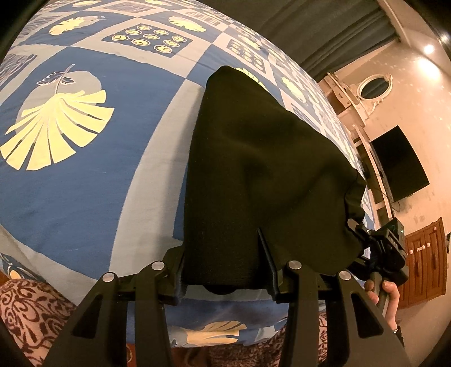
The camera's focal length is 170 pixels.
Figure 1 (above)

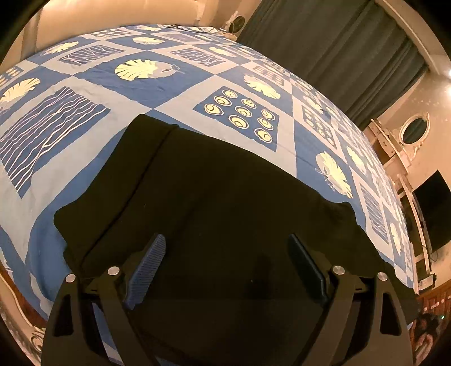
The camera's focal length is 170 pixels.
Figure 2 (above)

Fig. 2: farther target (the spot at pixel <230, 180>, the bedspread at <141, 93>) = The bedspread at <141, 93>
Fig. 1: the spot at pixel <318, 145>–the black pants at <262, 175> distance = 11.8 centimeters
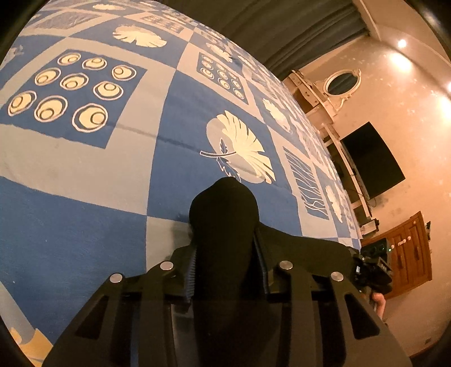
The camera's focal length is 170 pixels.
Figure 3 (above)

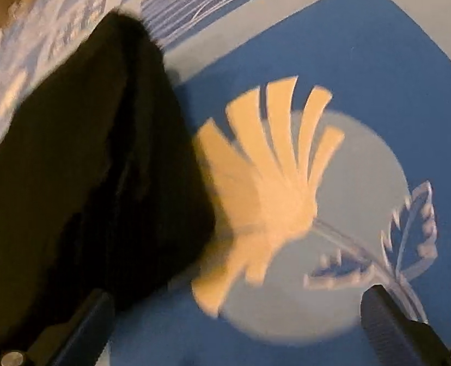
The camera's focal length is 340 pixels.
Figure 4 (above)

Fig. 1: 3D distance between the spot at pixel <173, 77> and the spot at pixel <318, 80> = 339.2 centimeters
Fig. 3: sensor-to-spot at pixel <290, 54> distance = 212.4 centimeters
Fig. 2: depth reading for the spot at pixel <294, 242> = 10.1 centimeters
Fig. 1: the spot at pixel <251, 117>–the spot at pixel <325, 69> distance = 337.7 centimeters
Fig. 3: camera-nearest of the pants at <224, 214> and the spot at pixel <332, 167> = The pants at <224, 214>
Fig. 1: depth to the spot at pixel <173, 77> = 18.8 centimeters
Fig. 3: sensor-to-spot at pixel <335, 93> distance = 209.8 centimeters
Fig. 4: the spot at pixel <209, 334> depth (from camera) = 13.8 centimeters
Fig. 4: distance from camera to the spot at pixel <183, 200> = 15.7 centimeters
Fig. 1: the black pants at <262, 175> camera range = 14.5 centimeters
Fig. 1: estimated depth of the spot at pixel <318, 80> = 238.4 centimeters
